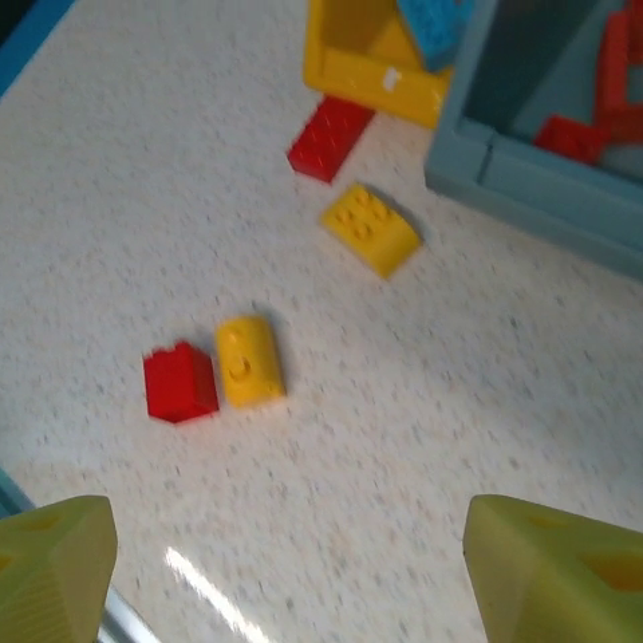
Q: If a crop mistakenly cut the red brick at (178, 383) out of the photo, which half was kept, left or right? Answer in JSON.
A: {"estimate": "right"}
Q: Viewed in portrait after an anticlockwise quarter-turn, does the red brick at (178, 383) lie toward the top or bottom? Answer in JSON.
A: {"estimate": "bottom"}
